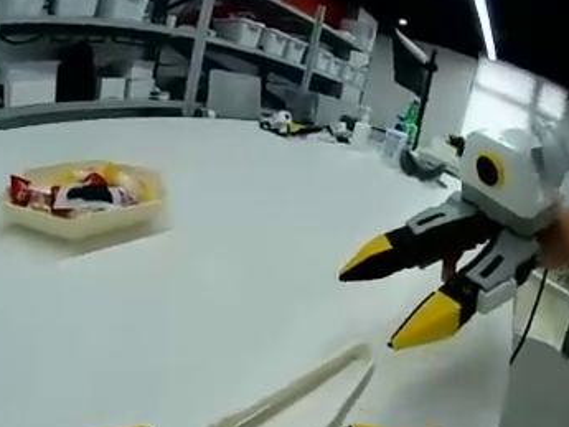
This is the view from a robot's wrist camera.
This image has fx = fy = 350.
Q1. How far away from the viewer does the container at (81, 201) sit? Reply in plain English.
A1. Measured from the camera, the container at (81, 201) is 0.34 meters away.

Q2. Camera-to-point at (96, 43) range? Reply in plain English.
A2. From the viewpoint of this photo, the point at (96, 43) is 2.27 meters away.

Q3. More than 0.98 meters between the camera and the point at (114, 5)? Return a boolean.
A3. true

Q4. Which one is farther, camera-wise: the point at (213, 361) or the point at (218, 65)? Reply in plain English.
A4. Between the point at (213, 361) and the point at (218, 65), the greater distance from the camera belongs to the point at (218, 65).

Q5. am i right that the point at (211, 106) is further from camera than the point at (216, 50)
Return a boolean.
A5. false

